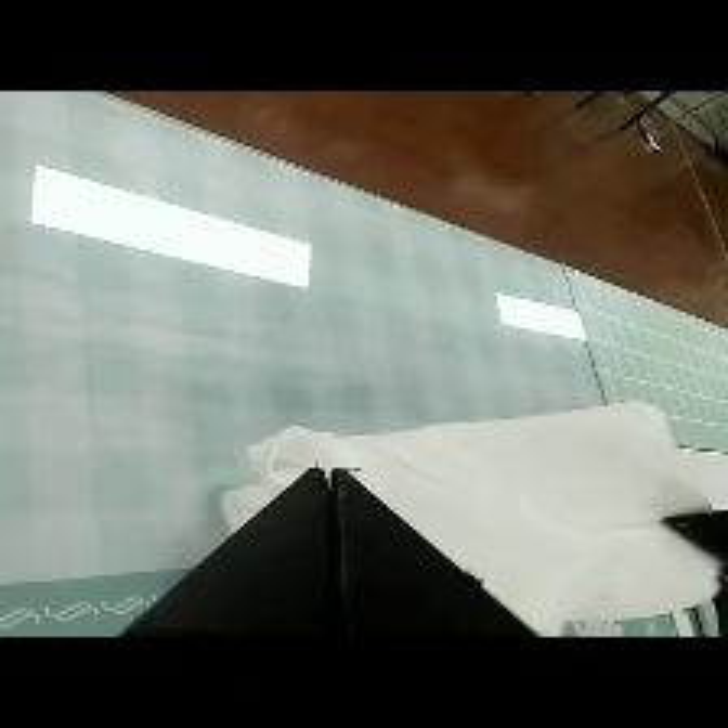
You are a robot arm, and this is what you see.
Operator: Could you estimate how far the spot at (73, 251) is from the camera?
A) 1400 mm
B) 546 mm
C) 341 mm
D) 875 mm
Robot: B)
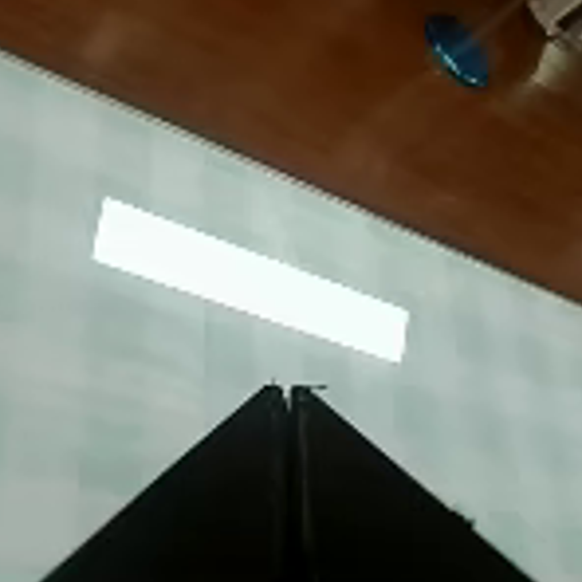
Operator: Could you estimate how far the spot at (438, 257) is from the camera?
A) 781 mm
B) 408 mm
Robot: A)
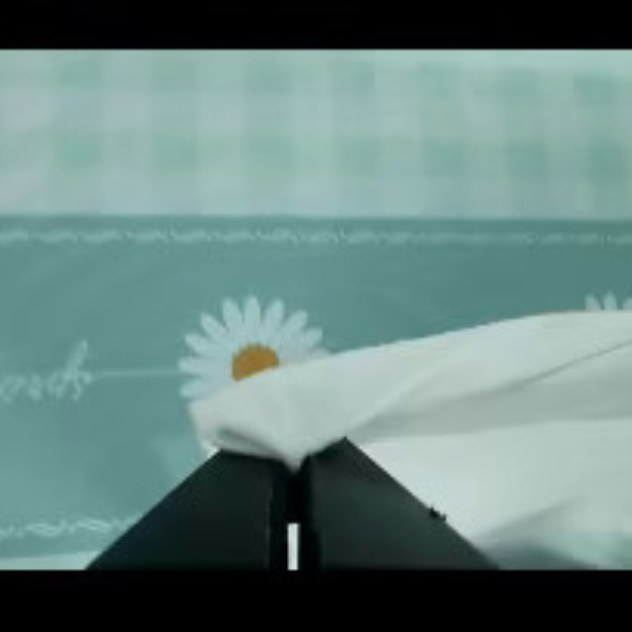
Operator: Could you estimate how far the spot at (258, 212) is from the camera?
A) 195 mm
B) 344 mm
C) 1069 mm
D) 606 mm
Robot: D)
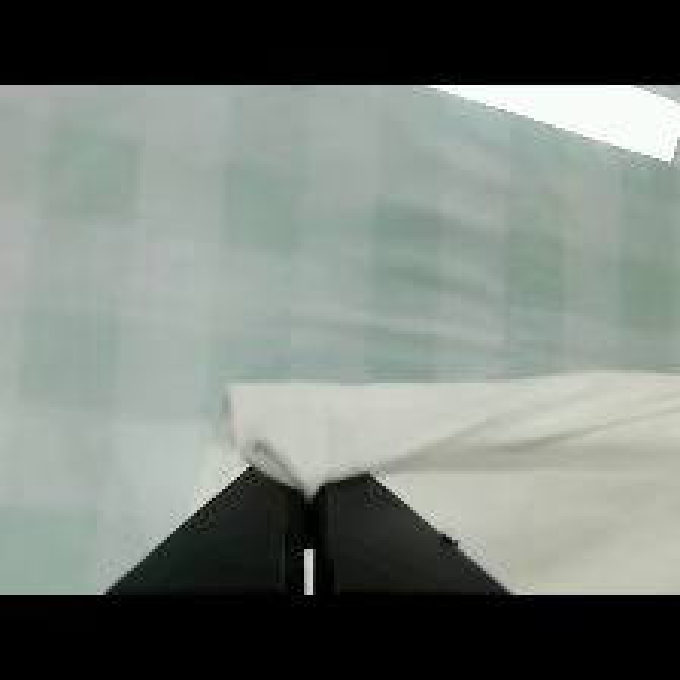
Operator: Could you estimate how far the spot at (153, 247) is from the camera?
A) 331 mm
B) 180 mm
Robot: A)
